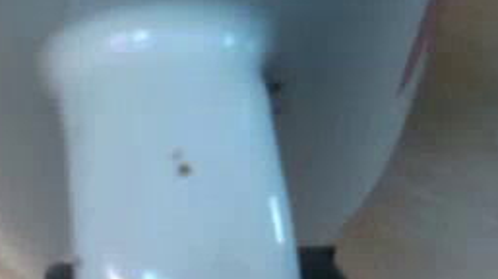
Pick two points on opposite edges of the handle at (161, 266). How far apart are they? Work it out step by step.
True size: about 1.6 cm
Edge pixels: (77, 276), (294, 252)
Apparent size = sqrt((294 - 77)^2 + (276 - 252)^2) = 218 px
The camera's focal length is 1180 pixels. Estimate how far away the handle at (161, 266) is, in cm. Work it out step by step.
Depth = focal length * true size / apparent size = 1180 * 1.6 / 218 = 8.7 cm
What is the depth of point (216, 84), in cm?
8.9
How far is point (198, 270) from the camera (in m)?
0.081
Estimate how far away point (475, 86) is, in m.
0.298
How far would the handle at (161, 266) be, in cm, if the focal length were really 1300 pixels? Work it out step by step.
Depth = focal length * true size / apparent size = 1300 * 1.6 / 218 = 9.5 cm
